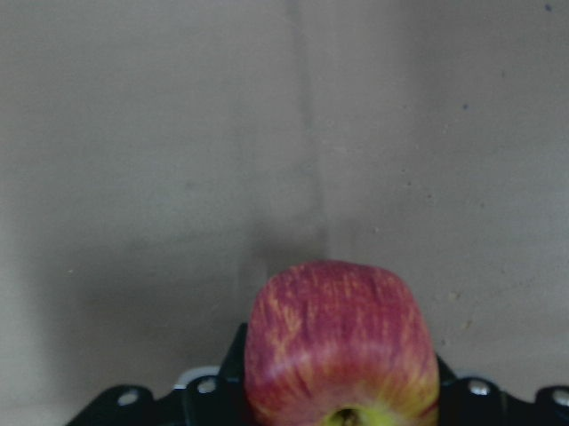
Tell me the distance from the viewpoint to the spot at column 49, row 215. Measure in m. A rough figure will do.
0.15 m

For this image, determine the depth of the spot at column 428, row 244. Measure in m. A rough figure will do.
0.16 m

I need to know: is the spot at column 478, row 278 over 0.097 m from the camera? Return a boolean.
true

